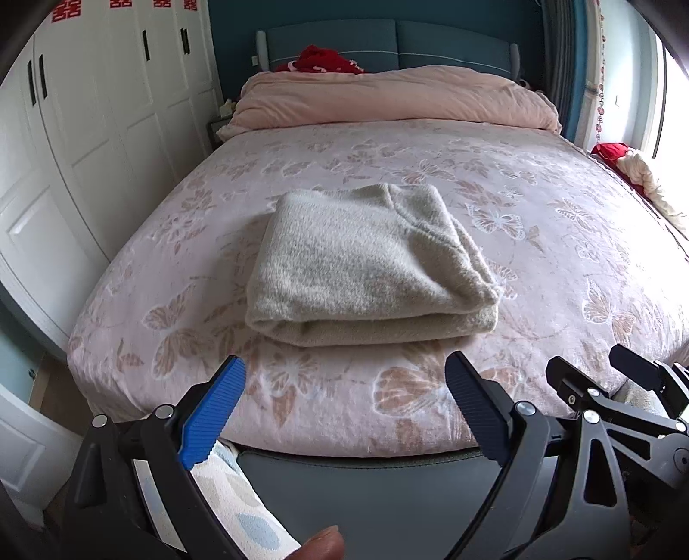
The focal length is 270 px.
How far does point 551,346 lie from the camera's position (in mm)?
225

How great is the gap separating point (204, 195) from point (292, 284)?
0.448 metres

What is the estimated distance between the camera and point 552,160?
681 mm

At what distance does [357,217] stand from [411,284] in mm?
120

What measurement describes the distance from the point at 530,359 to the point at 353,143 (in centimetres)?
70.0

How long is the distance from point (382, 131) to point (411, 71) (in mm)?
751

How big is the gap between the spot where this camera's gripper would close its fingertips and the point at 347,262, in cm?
13.2

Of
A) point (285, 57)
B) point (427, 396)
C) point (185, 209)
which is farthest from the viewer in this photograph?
point (285, 57)

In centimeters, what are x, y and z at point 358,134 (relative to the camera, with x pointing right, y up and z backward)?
(5.0, 48.1, -77.4)

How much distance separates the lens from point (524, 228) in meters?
0.373

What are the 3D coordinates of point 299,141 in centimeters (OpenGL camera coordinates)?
(-14.0, 44.2, -75.1)

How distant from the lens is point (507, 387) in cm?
21.7

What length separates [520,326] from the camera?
0.809ft

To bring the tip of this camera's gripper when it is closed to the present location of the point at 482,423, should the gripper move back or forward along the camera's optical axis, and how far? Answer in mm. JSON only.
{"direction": "back", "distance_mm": 59}

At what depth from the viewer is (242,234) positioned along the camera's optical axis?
1.353 feet

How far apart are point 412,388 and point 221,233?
1.248 feet

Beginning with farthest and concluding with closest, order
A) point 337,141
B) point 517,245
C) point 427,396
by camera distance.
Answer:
point 337,141, point 517,245, point 427,396

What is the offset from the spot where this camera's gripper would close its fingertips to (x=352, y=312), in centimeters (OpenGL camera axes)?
(0.8, 0.8, -10.1)

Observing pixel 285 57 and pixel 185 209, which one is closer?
pixel 185 209

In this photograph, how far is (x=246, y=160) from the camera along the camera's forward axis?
0.666 m

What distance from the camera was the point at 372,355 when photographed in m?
0.256

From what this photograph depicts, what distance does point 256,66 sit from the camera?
56.41 inches

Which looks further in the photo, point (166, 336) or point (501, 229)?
point (501, 229)

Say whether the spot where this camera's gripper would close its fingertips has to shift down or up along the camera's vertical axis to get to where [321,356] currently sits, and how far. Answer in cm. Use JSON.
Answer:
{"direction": "down", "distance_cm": 4.0}

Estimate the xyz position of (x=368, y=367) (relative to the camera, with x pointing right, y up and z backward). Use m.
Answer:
(0.024, -0.083, -0.247)

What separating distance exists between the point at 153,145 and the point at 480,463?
1.722 m

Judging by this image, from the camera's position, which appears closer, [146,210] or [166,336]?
[166,336]
